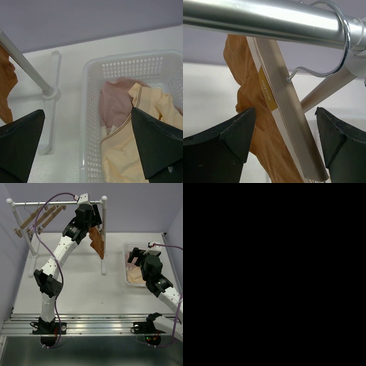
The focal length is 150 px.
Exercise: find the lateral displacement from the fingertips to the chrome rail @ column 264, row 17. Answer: left by 6 mm
